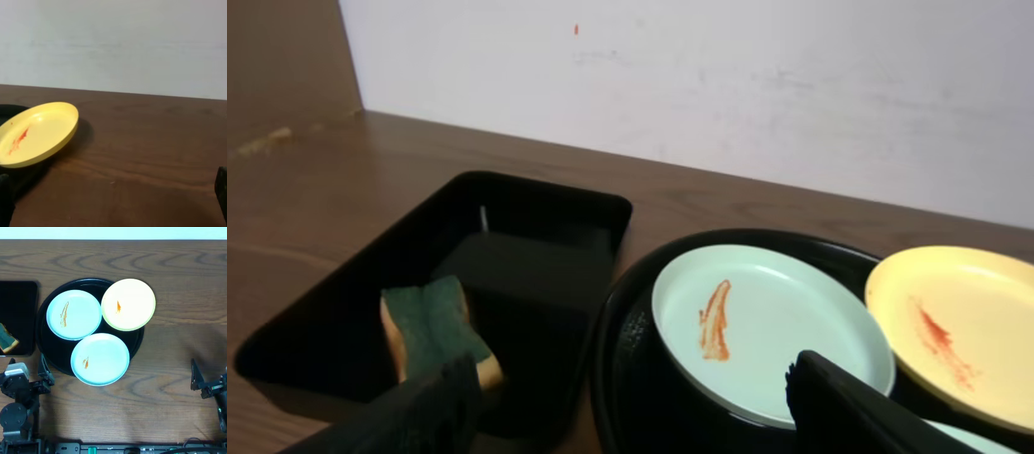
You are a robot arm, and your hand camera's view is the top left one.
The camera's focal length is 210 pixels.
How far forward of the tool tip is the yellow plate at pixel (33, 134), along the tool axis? about 28.0 cm
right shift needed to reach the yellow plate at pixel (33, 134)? no
